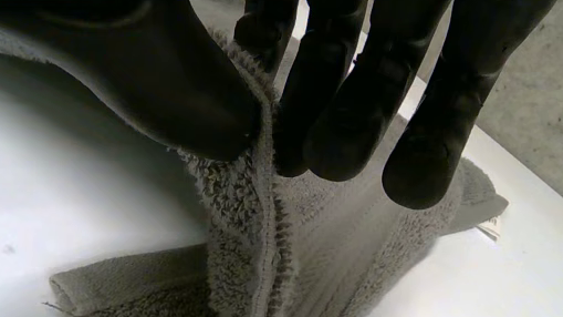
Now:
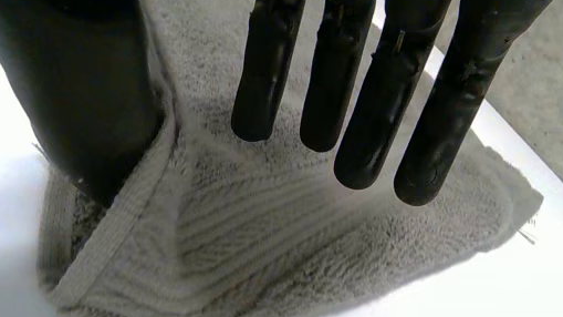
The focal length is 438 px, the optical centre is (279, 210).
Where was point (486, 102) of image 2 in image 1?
[477, 128]
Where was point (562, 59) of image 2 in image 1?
[539, 84]
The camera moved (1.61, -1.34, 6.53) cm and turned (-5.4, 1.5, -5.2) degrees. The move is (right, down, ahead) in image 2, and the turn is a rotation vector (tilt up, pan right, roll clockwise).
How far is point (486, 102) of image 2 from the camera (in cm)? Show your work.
Match in image 1: (477, 128)
Lens distortion: small
With the camera's turn undone = (477, 128) rotated by (5.4, -1.5, 5.2) degrees = (476, 104)
Parallax in x = 476 - 486 = -10 px
Pixels from centre = 476 - 279 = 197 px
Depth = (focal length * move right - pixels from centre * move ahead) / parallax = (438 * 1.61 - 197 * 6.53) / (-10) = (705.18 - 1286.41) / (-10) = -581.23 / (-10) = 58.1 cm
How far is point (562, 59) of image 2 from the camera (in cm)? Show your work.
Match in image 1: (539, 84)
Lens distortion: small
With the camera's turn undone = (539, 84) rotated by (5.4, -1.5, 5.2) degrees = (543, 65)
Parallax in x = 543 - 562 = -19 px
Pixels from centre = 543 - 279 = 264 px
Depth = (focal length * move right - pixels from centre * move ahead) / parallax = (438 * 1.61 - 264 * 6.53) / (-19) = (705.18 - 1723.92) / (-19) = -1018.74 / (-19) = 53.6 cm
